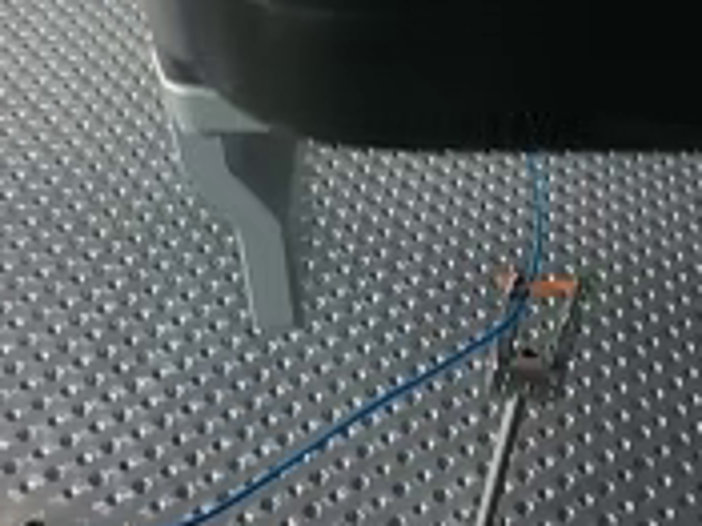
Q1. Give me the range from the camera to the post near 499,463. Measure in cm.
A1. About 52.8 centimetres

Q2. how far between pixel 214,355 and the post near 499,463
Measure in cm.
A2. About 18.1 centimetres

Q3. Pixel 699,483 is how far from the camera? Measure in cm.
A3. About 60.3 centimetres

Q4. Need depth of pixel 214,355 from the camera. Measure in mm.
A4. About 642 millimetres

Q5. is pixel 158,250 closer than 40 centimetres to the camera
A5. No

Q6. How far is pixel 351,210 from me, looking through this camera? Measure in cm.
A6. About 74.2 centimetres

